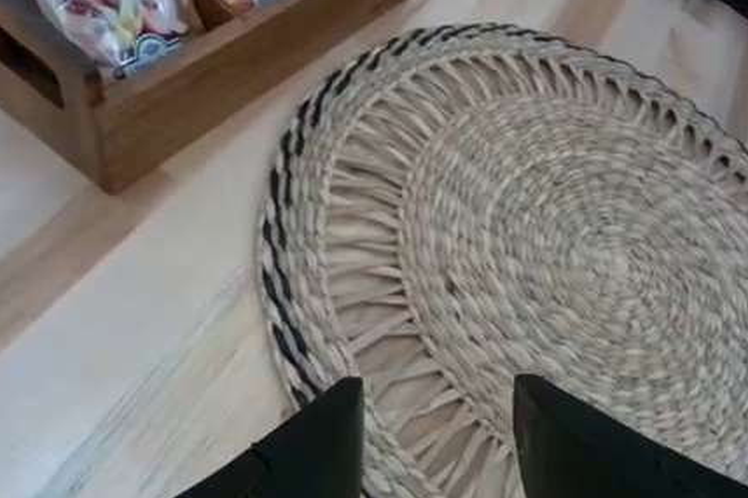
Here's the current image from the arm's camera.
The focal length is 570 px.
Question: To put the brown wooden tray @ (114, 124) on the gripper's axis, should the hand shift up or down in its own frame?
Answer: It's up.

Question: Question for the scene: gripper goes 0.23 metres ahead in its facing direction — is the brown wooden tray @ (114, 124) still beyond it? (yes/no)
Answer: no

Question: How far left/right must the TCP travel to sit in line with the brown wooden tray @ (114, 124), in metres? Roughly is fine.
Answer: Maybe 0.11 metres left.

